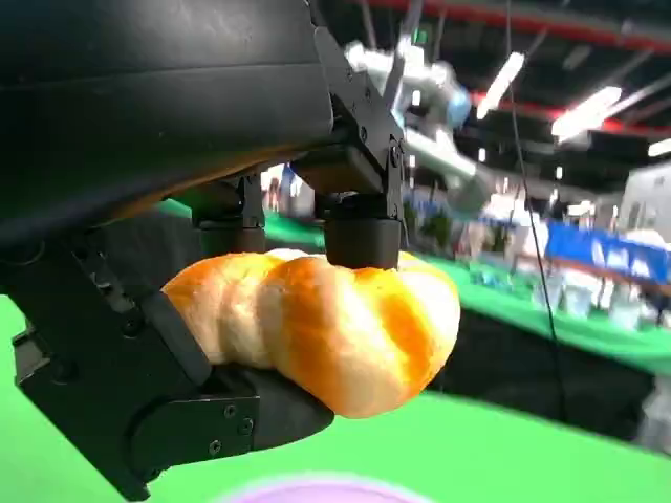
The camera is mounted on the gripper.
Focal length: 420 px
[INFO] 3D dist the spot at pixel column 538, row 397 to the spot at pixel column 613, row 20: 2.443 m
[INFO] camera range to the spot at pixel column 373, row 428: 0.334 m
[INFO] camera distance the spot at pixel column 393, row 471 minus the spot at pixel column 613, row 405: -0.370 m
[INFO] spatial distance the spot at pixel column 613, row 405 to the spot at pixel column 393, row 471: 0.552 m
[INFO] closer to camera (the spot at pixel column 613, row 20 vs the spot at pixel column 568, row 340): The spot at pixel column 568, row 340
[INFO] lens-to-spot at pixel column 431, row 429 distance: 0.353 m
